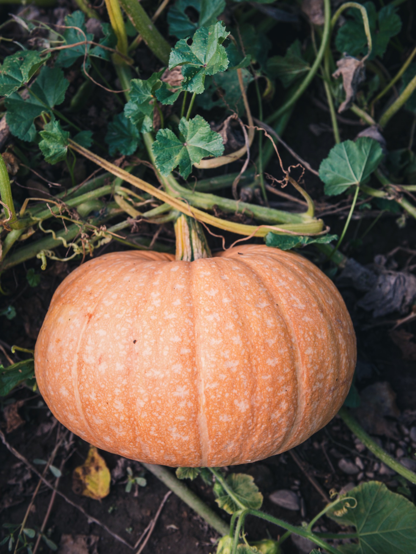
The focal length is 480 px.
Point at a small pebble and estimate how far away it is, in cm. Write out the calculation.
Location: (286, 499)
Edge pixels: (270, 495), (300, 504)
Size in the image = sqrt((300 - 270)^2 + (504 - 495)^2) = 31 px
True size ≈ 3.2 cm
Distance = focal length * true size / size in the image = 480 * 3.2 / 31 = 49.5 cm
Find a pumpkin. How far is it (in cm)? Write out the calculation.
Location: (197, 356)
Edge pixels: (35, 360), (354, 351)
Size in the image = sqrt((354 - 35)^2 + (360 - 351)^2) = 319 px
True size ≈ 24.4 cm
Distance = focal length * true size / size in the image = 480 * 24.4 / 319 = 36.7 cm
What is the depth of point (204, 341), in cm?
35.2
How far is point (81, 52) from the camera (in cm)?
44.5
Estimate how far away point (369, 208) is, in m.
0.53
